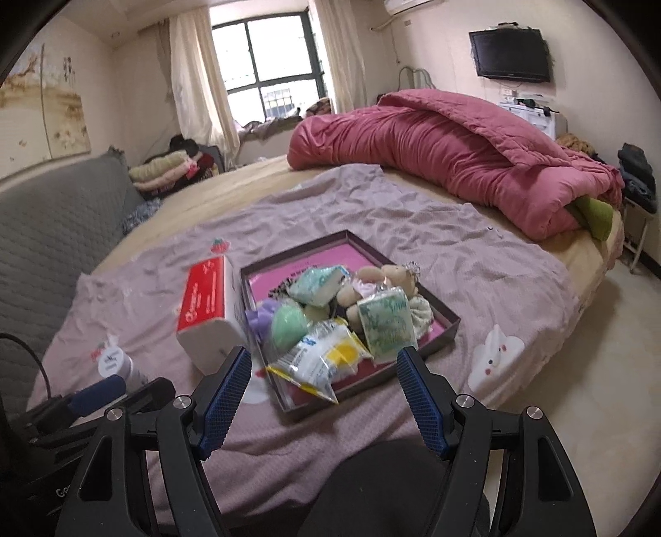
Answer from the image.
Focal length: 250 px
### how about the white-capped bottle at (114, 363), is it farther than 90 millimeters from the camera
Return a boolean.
true

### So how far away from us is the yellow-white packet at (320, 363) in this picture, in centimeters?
23.1

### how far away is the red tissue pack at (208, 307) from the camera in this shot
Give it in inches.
11.5

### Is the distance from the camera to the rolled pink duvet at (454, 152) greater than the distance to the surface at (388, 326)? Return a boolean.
true

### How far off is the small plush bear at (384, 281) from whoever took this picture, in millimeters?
312

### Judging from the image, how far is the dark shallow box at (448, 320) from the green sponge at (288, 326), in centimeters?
19.9

